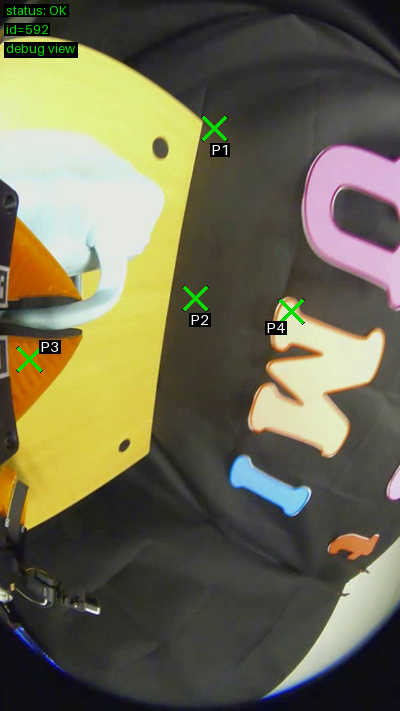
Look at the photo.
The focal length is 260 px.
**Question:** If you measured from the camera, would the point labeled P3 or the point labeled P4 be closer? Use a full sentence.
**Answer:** The point labeled P3 and the point labeled P4 differ in depth, and the closer of them is the point labeled P3.

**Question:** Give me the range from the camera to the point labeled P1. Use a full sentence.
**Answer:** The point labeled P1 appears at a camera distance of 477 mm.

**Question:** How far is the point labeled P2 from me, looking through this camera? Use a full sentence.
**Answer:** The depth of the point labeled P2 is 666 mm.

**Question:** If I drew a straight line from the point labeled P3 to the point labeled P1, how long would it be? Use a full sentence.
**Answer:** The vector from the point labeled P3 to the point labeled P1 has a length of 716 mm.

